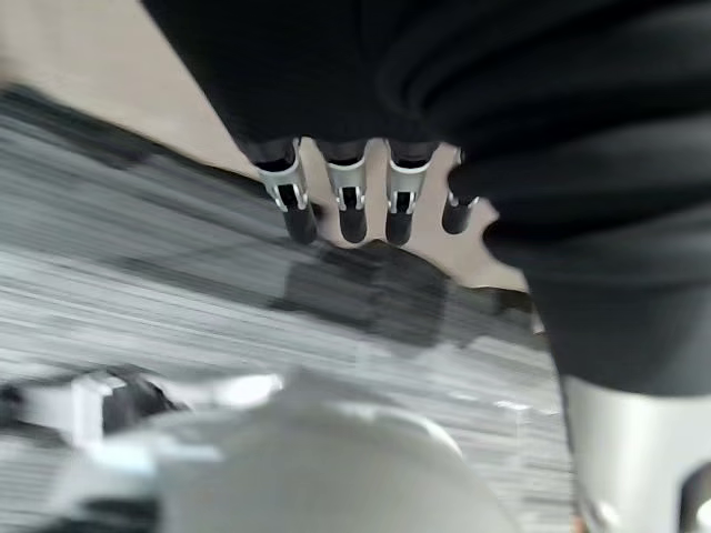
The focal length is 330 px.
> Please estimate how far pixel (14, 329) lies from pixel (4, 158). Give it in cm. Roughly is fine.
Roughly 27 centimeters.
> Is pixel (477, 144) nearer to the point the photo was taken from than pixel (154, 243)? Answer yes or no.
yes
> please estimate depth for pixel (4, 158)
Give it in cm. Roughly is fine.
Roughly 52 centimeters from the viewpoint.
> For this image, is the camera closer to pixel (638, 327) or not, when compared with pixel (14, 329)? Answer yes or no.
yes
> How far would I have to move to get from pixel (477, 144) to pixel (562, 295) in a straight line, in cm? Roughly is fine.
Just about 4 centimeters.
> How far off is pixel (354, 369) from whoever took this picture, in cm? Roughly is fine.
Depth: 74 centimeters.
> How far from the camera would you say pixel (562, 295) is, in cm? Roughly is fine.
It's 7 centimeters away.
